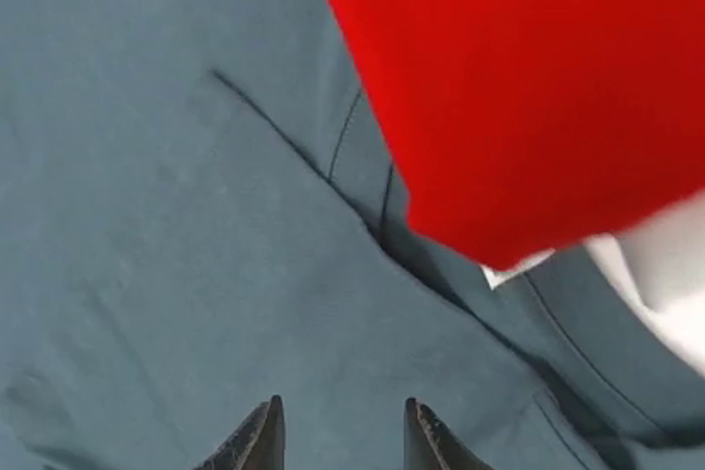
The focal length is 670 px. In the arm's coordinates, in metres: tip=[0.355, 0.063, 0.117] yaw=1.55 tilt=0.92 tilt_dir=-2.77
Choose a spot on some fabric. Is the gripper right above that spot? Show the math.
Fabric: at (637, 60)
Spot straight below the gripper: (467, 376)
Error right in the picture ≈ 0.062 m
Error up in the picture ≈ 0.064 m
Picture right, in the arm's axes = (cos(yaw), sin(yaw)) = (cos(1.55), sin(1.55)) = (0.021, 1.000)
Picture up, in the arm's axes = (-sin(yaw), cos(yaw)) = (-1.000, 0.021)
Move = error right * picture right + error up * picture up = 0.062 * (0.021, 1.000) + 0.064 * (-1.000, 0.021) = (-0.063, 0.063) m
Target = tip + move = (0.355, 0.063) + (-0.063, 0.063) = (0.292, 0.126) m
Distance to move = sqrt((-0.063)^2 + 0.063^2) = 0.089 m
Lined up (within 0.02 m)? 0.089 >= 0.02, so no
